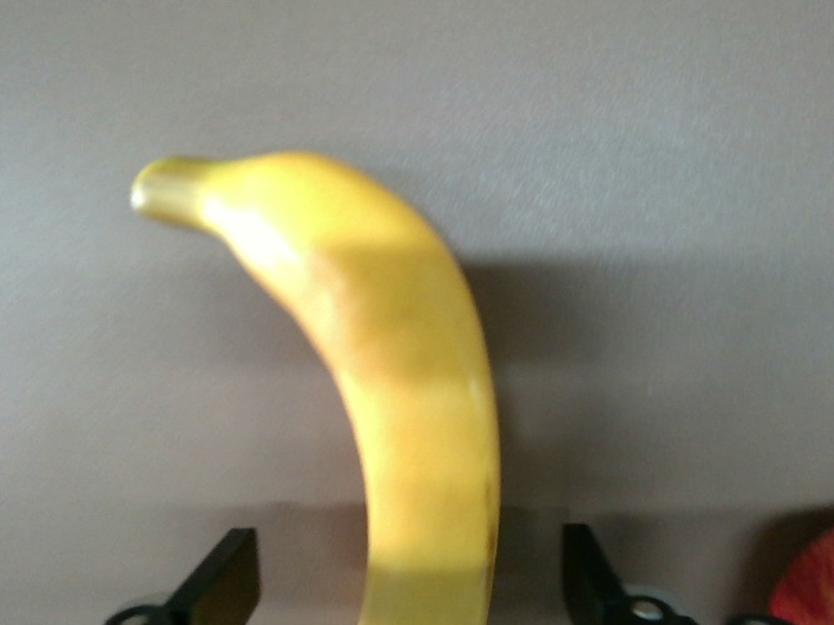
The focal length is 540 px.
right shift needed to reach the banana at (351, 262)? No.
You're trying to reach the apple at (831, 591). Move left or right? Right.
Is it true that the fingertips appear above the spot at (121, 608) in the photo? Yes.
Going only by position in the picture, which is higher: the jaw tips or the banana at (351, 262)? The banana at (351, 262).
